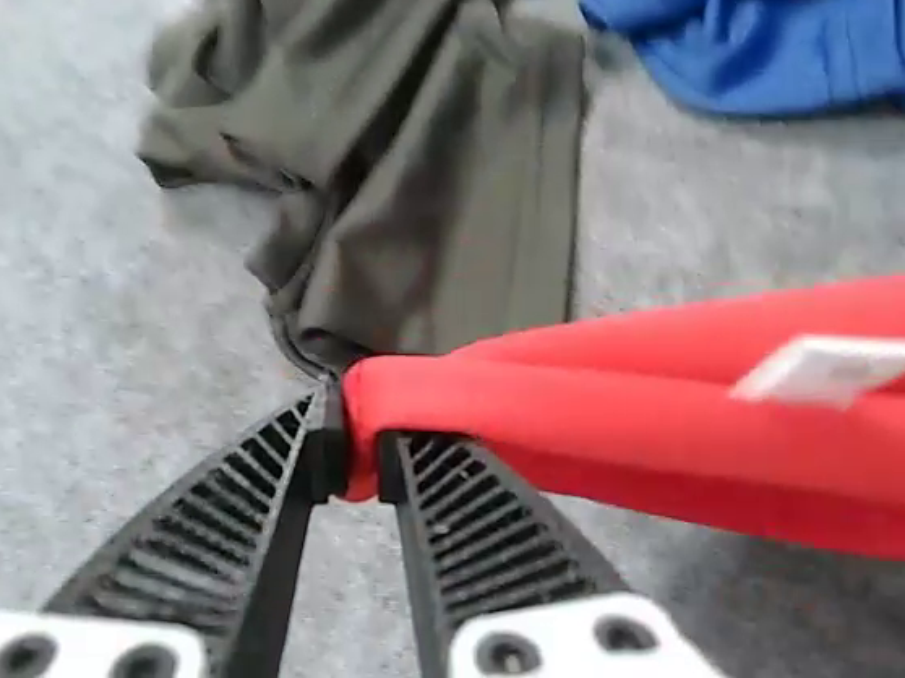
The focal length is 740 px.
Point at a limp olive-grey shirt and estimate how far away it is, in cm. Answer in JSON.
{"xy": [417, 177], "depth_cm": 22.9}
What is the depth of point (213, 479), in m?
0.104
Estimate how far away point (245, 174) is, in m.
0.243
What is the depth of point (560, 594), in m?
0.084
